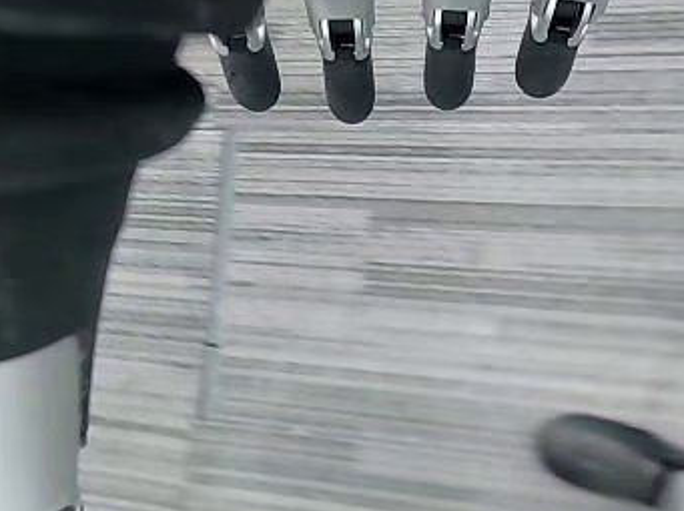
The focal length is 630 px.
Looking through the camera, pixel [626, 67] is about 0.566 meters away.
Relative to the camera, pixel [231, 379] sits at a depth of 0.656 meters.
Of pixel [247, 235] and pixel [614, 131], the one sitting further away is pixel [247, 235].
